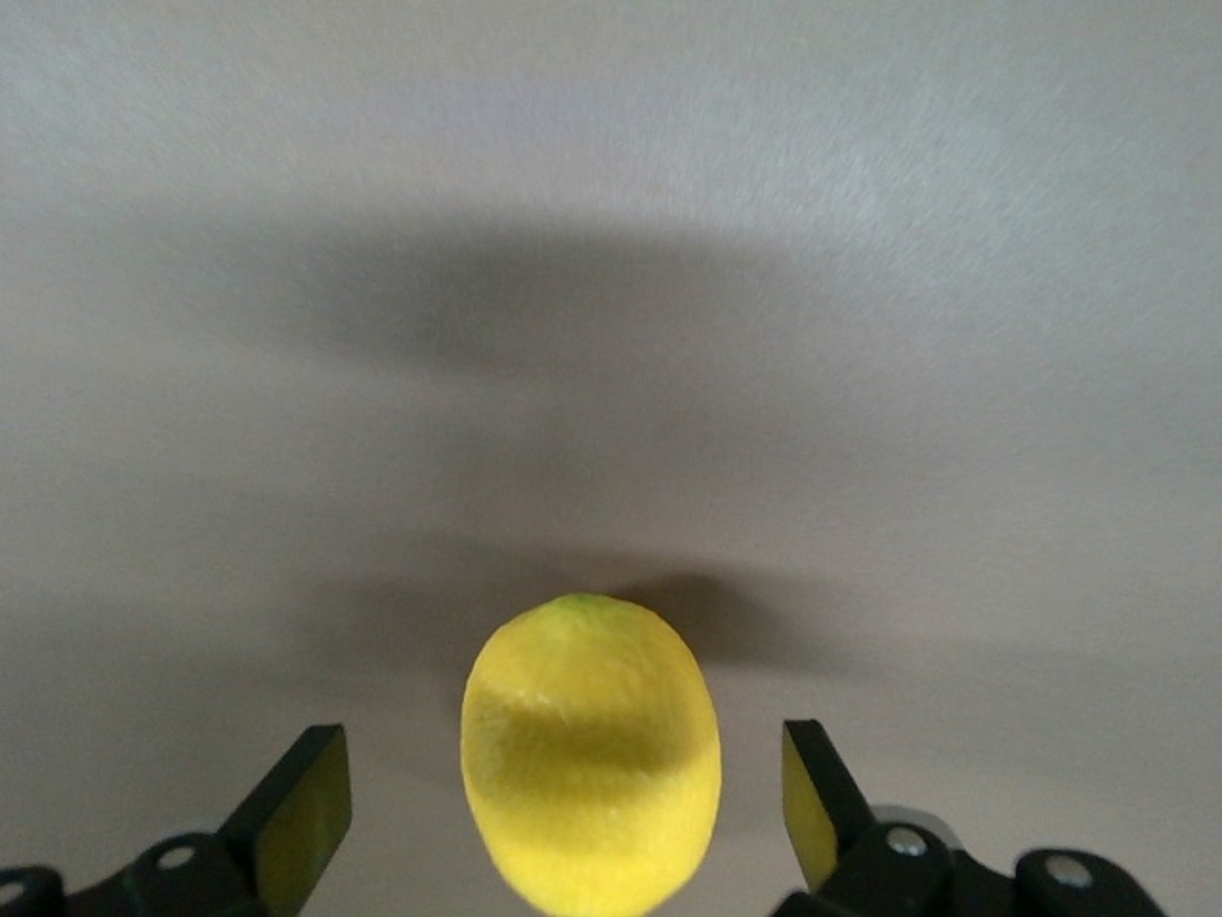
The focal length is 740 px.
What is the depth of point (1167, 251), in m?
0.155
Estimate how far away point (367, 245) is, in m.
0.171
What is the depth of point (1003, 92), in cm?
15.0
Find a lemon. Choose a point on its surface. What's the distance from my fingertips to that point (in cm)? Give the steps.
Where the fingertips would meet: at (567, 730), depth ≈ 16.4 cm
Lemon: at (592, 746), depth ≈ 14.8 cm
Forward = object depth - fingertip depth = 14.8 - 16.4 = -1.6 cm
Right of the fingertips ≈ 0.6 cm
Down from the fingertips ≈ -0.2 cm
Distance = √(forward² + right² + down²) = √((-1.6)² + 0.6² + (-0.2)²) = 1.7 cm
